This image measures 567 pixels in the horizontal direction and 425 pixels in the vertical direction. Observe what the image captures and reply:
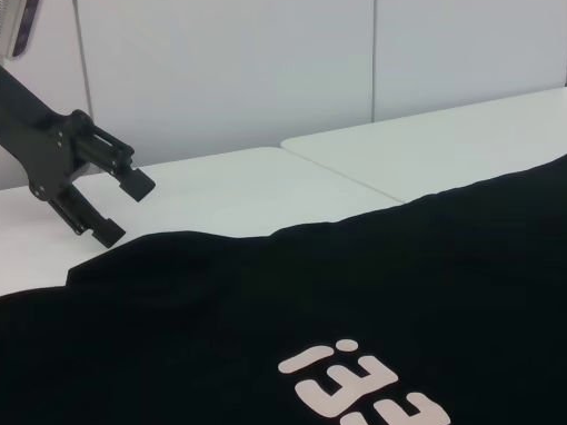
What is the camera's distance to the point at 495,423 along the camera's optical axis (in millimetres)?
349

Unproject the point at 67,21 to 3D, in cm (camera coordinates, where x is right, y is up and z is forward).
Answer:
(-24.8, 21.9, 79.0)

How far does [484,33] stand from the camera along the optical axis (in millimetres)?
1058

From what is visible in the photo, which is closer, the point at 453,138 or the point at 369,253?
the point at 369,253

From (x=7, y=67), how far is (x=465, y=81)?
67.5cm

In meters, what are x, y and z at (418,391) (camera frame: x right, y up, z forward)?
(0.076, -0.100, 0.377)

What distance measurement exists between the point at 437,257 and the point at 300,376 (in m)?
0.193

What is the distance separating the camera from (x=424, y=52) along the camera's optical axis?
1.021 metres

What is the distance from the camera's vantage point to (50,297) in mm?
482

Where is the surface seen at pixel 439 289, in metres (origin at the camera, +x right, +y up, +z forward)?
(0.114, -0.057, 0.489)

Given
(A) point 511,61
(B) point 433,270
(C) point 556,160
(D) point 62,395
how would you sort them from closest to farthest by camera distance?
(D) point 62,395
(B) point 433,270
(C) point 556,160
(A) point 511,61

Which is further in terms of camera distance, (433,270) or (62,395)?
(433,270)

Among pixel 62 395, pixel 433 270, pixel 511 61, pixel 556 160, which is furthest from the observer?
pixel 511 61

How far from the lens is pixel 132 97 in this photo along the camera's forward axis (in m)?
0.855

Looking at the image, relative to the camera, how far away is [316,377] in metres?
0.393

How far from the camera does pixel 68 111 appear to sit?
0.828m

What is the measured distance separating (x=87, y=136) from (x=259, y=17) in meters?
0.392

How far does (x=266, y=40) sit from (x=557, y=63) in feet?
1.834

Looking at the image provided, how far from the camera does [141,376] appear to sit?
0.401 m

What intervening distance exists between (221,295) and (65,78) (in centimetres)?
44.4

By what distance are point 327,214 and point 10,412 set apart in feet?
1.166

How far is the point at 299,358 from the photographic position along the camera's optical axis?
41.2cm

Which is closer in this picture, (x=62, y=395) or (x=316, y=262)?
(x=62, y=395)
